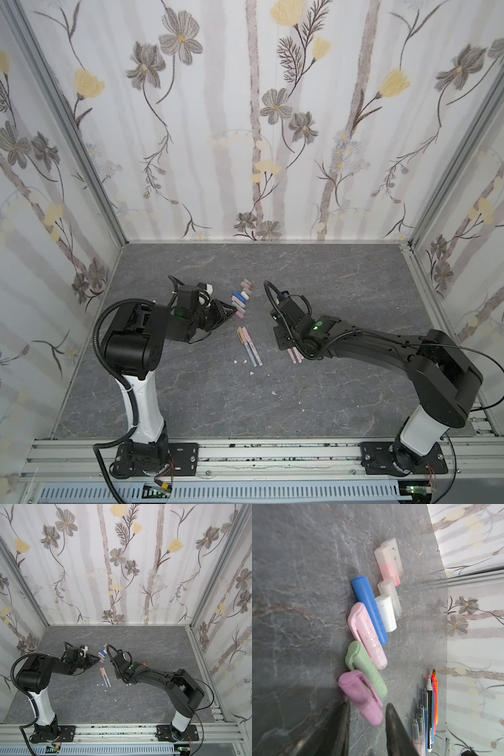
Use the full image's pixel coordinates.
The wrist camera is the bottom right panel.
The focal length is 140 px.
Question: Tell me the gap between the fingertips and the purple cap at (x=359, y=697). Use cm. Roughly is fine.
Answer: 1cm

